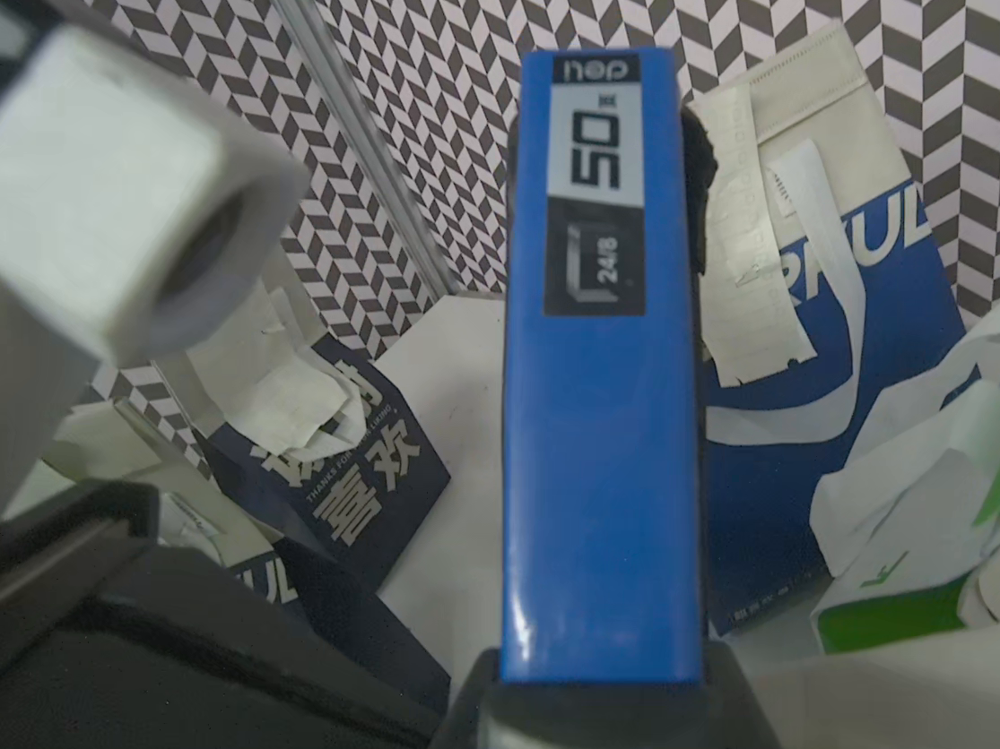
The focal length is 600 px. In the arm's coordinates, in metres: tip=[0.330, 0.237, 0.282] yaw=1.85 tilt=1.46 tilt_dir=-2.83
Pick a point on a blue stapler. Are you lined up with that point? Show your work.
Blue stapler: pixel (599, 376)
Going straight down, the gripper lands at: (590, 677)
Offset right in the image ≈ 0.015 m
Offset up in the image ≈ 0.008 m
Image right, in the arm's axes = (cos(yaw), sin(yaw)) = (cos(1.85), sin(1.85)) = (-0.276, 0.961)
Image up, in the arm's axes = (-sin(yaw), cos(yaw)) = (-0.961, -0.276)
Move = offset right * image right + offset up * image up = 0.015 * (-0.276, 0.961) + 0.008 * (-0.961, -0.276) = (-0.012, 0.012) m
New position = tip + move = (0.330, 0.237) + (-0.012, 0.012) = (0.318, 0.249) m
Distance to move = sqrt((-0.012)^2 + 0.012^2) = 0.017 m
Lined up (within 0.02 m)? 0.017 < 0.02, so yes
